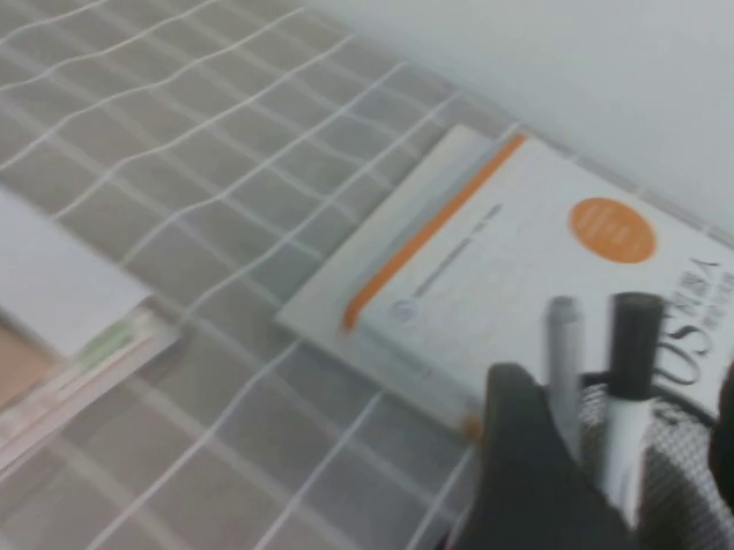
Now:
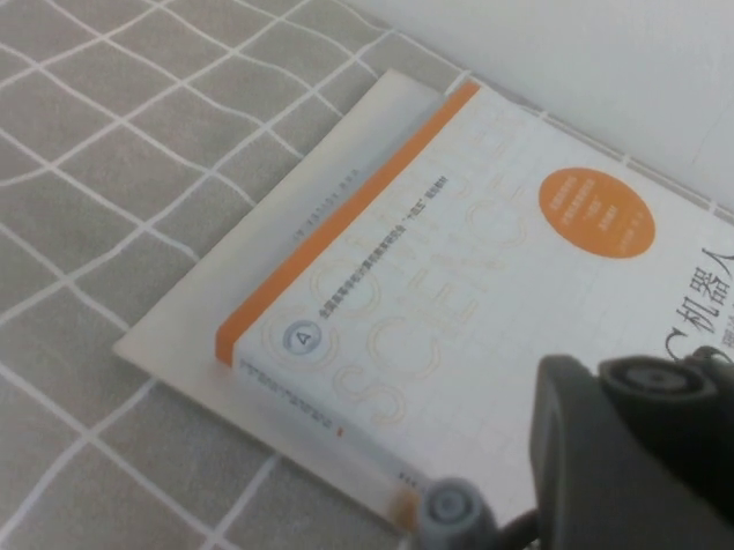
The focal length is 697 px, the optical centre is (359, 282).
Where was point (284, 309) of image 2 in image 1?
[389, 292]
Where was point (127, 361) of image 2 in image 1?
[283, 325]
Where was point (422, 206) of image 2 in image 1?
[483, 224]
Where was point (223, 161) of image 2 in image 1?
[336, 192]
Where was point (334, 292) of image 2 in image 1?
[423, 282]
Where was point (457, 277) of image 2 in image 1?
[508, 275]
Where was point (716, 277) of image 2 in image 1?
[700, 279]
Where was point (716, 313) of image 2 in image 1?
[698, 303]
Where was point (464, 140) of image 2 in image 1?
[513, 177]
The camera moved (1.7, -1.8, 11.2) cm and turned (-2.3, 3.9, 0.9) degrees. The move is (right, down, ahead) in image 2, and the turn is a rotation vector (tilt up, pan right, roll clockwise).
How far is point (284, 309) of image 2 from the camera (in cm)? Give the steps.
Match in image 1: (389, 292)
Lens distortion: small
Without the rotation = (389, 292) rotated by (2.3, -3.9, -0.9) degrees = (341, 264)
Disparity in x = 341 - 284 = 57 px
Pixels from centre = 341 - 359 = -18 px
Depth = (focal length * move right - pixels from centre * move ahead) / disparity = (697 * 1.7 - (-18) * 11.2) / 57 = (1184.9 - (-201.6)) / 57 = 1386.5 / 57 = 24.3 cm
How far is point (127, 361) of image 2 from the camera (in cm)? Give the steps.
Match in image 1: (283, 325)
Lens distortion: small
Without the rotation = (283, 325) rotated by (2.3, -3.9, -0.9) degrees = (235, 299)
Disparity in x = 235 - 127 = 108 px
Pixels from centre = 235 - 359 = -124 px
Depth = (focal length * move right - pixels from centre * move ahead) / disparity = (697 * 1.7 - (-124) * 11.2) / 108 = (1184.9 - (-1388.8)) / 108 = 2573.7 / 108 = 23.8 cm
